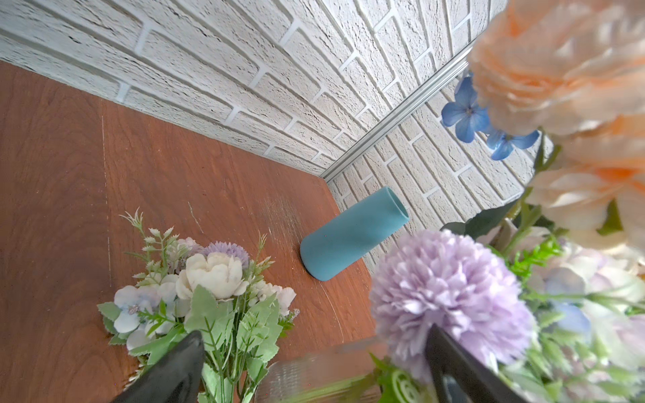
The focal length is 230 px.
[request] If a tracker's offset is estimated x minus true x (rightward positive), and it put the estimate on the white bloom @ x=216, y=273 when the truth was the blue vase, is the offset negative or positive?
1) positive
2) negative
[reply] 2) negative
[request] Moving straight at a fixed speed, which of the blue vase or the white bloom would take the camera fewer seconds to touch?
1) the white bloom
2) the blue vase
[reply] 1) the white bloom
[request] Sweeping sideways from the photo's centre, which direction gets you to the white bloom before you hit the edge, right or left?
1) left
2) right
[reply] 1) left
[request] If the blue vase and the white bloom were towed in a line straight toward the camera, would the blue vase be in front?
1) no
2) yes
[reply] 1) no
